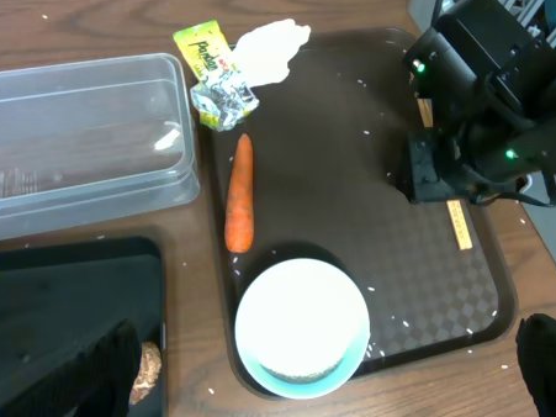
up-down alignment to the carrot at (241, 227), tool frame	135 millimetres down
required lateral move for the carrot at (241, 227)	left
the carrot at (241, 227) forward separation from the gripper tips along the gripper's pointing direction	278 millimetres
